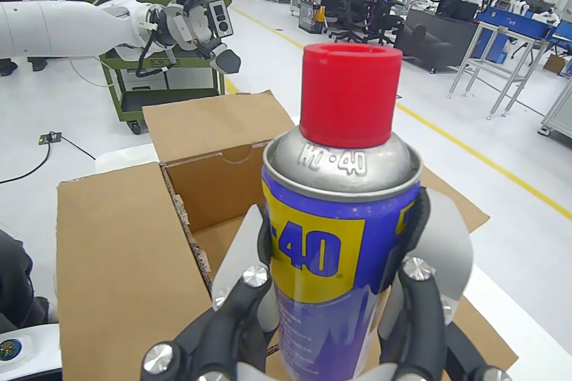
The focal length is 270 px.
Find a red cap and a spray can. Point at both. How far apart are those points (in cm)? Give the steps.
Red cap: pixel (349, 83), depth ≈ 7.7 cm
Spray can: pixel (342, 182), depth ≈ 8.3 cm
Difference in the image plane ≈ 2.8 cm
Depth difference = 8.3 − 7.7 = 0.6 cm
Total distance = √(difference in the image plane² + depth difference²) = √(2.8² + 0.6²) = 2.9 cm
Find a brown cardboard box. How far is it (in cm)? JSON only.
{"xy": [132, 283], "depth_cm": 24.5}
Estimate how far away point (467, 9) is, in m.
3.178
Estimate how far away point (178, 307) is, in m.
0.238
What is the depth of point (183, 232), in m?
0.295
